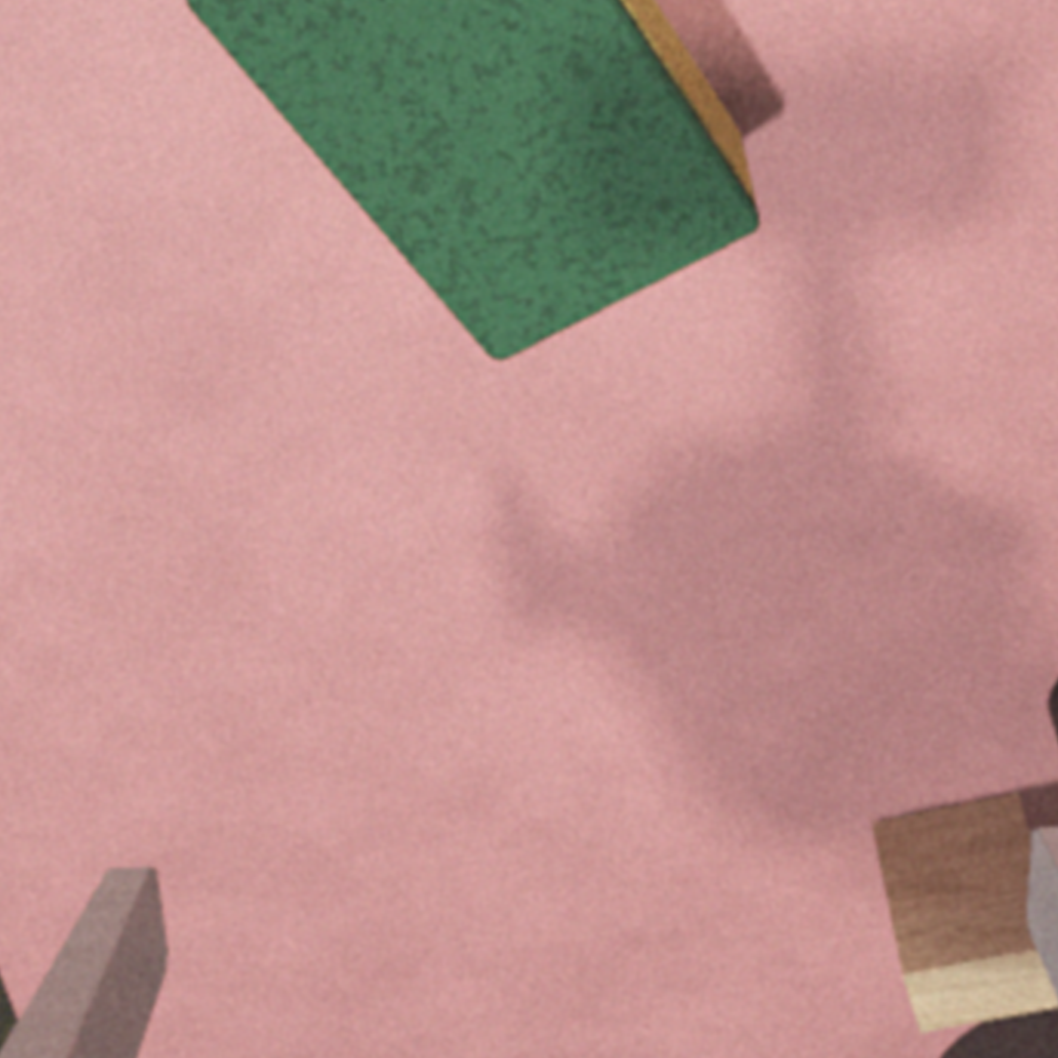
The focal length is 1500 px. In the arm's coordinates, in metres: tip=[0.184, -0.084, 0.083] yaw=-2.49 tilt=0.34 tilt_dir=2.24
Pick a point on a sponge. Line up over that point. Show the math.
Sponge: pixel (478, 63)
Where the gripper would land: (569, 103)
Error right in the picture ≈ -0.015 m
Error up in the picture ≈ 0.008 m
Picture right, in the arm's axes = (cos(yaw), sin(yaw)) = (cos(-2.49), sin(-2.49)) = (-0.795, -0.606)
Picture up, in the arm's axes = (-sin(yaw), cos(yaw)) = (0.606, -0.795)
Move = error right × picture right + error up × picture up = -0.015 × (-0.795, -0.606) + 0.008 × (0.606, -0.795) = (0.017, 0.003) m
Target = tip + move = (0.184, -0.084) + (0.017, 0.003) = (0.201, -0.081) m
Length of the move = √(0.017² + 0.003²) = 0.017 m
Lined up before the move (within 0.02 m)? 0.017 < 0.02, so yes
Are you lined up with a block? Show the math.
Block: pixel (964, 911)
Where the gripper would land: (569, 103)
Error right in the picture ≈ 0.100 m
Error up in the picture ≈ -0.252 m
Picture right, in the arm's axes = (cos(yaw), sin(yaw)) = (cos(-2.49), sin(-2.49)) = (-0.795, -0.606)
Picture up, in the arm's axes = (-sin(yaw), cos(yaw)) = (0.606, -0.795)
Move = error right × picture right + error up × picture up = 0.100 × (-0.795, -0.606) + (-0.252) × (0.606, -0.795) = (-0.232, 0.140) m
Target = tip + move = (0.184, -0.084) + (-0.232, 0.140) = (-0.048, 0.056) m
Length of the move = √((-0.232)² + 0.140²) = 0.271 m
Lined up (within 0.02 m)? 0.271 ≥ 0.02, so no
